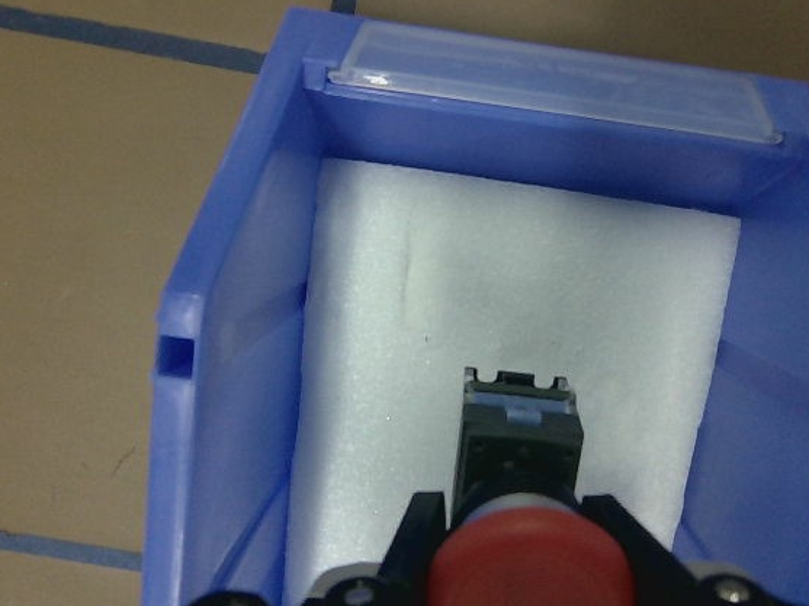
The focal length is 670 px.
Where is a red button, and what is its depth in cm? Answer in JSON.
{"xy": [532, 570], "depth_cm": 11.6}
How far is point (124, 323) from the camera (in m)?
0.31
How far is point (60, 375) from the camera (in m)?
0.32
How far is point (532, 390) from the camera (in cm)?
17.9
